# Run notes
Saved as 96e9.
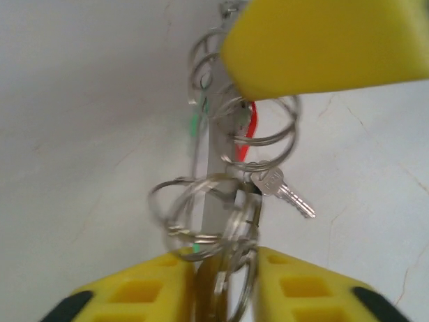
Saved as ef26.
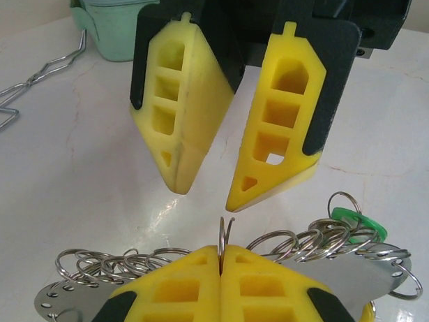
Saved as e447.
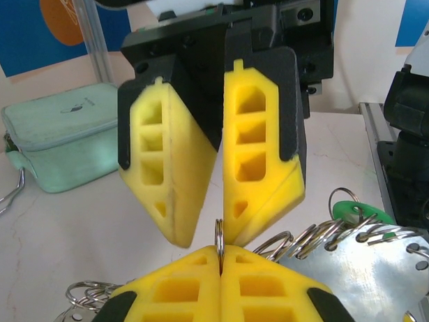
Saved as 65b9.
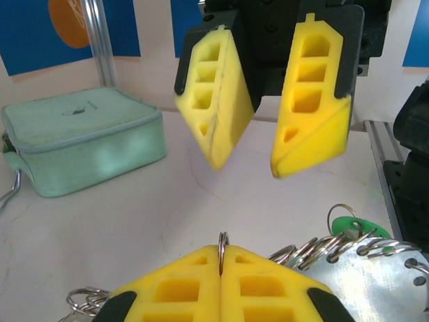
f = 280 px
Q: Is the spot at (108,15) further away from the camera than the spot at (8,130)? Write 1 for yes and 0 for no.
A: 1
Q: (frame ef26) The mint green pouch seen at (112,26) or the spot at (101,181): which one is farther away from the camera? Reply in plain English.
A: Between the mint green pouch seen at (112,26) and the spot at (101,181), the more distant from the lens is the mint green pouch seen at (112,26).
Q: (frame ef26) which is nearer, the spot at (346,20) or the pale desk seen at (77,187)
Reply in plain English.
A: Between the spot at (346,20) and the pale desk seen at (77,187), the lens is nearest to the spot at (346,20).
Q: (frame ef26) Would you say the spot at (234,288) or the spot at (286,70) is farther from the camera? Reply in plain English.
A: Of the spot at (234,288) and the spot at (286,70), the camera is farther from the spot at (286,70).
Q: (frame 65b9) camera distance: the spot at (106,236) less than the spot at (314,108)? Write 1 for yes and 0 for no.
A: 0
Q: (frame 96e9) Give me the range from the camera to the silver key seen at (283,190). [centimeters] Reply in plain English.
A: From where the picture was taken, the silver key seen at (283,190) is about 19.3 cm away.
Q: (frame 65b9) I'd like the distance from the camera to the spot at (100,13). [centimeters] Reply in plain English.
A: Seen from the camera, the spot at (100,13) lies at a depth of 75.5 cm.
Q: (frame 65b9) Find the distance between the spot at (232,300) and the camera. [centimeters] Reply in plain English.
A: Measured from the camera, the spot at (232,300) is 6.1 cm away.
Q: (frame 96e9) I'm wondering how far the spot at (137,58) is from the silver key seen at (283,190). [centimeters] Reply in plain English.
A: In the real scene, the silver key seen at (283,190) and the spot at (137,58) are separated by 14.6 cm, point to point.
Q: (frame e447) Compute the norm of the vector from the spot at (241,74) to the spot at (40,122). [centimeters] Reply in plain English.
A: Taking depth into account, the spot at (241,74) and the spot at (40,122) are 46.1 cm apart.
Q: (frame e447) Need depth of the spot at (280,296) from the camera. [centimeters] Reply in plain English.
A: From the look of it, the spot at (280,296) is 6.8 cm from the camera.
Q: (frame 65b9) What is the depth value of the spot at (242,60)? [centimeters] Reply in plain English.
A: The photo places the spot at (242,60) at a depth of 14.5 cm.
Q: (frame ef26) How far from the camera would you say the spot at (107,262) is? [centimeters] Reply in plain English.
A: From the look of it, the spot at (107,262) is 11.8 cm from the camera.
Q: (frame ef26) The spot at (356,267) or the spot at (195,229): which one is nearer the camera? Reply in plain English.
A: Of the two, the spot at (356,267) and the spot at (195,229), the one nearest the camera is the spot at (356,267).
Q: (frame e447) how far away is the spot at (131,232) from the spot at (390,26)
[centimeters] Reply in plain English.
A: The spot at (390,26) and the spot at (131,232) are 62.6 cm apart.
